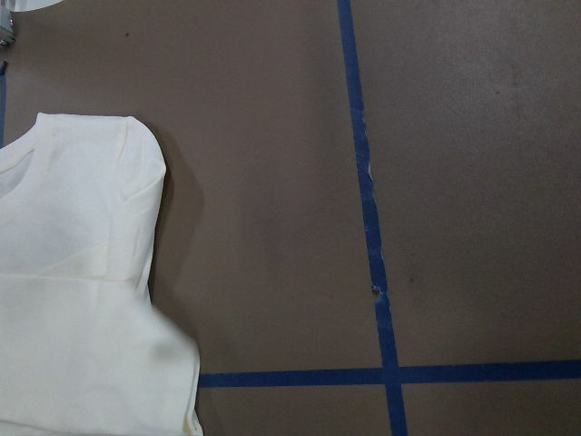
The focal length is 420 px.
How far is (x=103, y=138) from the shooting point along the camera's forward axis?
0.400 metres

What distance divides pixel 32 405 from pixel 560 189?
45.4 centimetres

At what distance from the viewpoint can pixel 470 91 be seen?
0.273 meters

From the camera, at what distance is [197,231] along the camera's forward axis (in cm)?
34.1

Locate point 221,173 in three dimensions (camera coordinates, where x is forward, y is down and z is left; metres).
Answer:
(0.341, -0.035, 0.057)

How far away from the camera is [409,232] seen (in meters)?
0.273

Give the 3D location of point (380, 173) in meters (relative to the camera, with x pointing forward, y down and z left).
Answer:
(0.288, -0.030, -0.061)

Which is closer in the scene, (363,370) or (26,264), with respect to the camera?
(363,370)

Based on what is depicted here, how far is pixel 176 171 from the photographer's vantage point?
360 mm

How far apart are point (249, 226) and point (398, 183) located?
11.6cm

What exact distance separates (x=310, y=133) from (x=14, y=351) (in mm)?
349

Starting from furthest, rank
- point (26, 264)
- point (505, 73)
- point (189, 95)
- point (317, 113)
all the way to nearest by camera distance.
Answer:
1. point (26, 264)
2. point (189, 95)
3. point (317, 113)
4. point (505, 73)

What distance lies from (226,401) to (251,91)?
0.789 ft

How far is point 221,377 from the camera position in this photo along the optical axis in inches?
12.22

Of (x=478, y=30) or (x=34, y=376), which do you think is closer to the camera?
(x=478, y=30)

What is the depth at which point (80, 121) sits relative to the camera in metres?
0.416

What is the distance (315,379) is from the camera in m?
0.282

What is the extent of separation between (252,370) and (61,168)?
28.1 centimetres

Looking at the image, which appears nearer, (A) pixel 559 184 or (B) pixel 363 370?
(A) pixel 559 184

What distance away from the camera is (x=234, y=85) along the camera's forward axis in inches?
13.77

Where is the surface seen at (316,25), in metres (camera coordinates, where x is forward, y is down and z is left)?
(0.328, -0.149, -0.019)

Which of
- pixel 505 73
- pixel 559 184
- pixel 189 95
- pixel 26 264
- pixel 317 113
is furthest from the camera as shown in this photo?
pixel 26 264

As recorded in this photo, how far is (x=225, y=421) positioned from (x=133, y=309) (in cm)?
11.9
